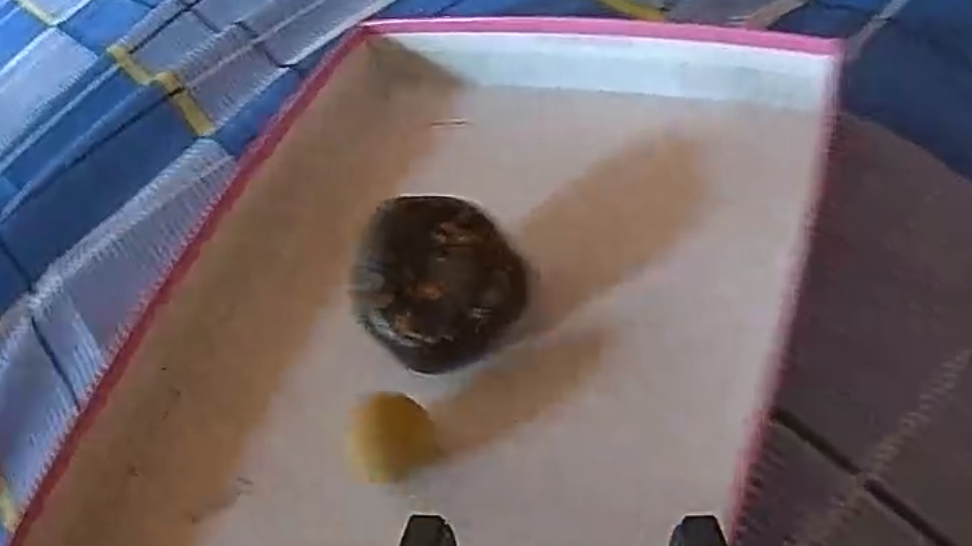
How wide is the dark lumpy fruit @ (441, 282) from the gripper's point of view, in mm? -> 49 millimetres
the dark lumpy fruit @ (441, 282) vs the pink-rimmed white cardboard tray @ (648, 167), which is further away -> The pink-rimmed white cardboard tray
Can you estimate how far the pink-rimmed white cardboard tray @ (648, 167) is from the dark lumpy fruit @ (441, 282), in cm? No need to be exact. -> 8 centimetres
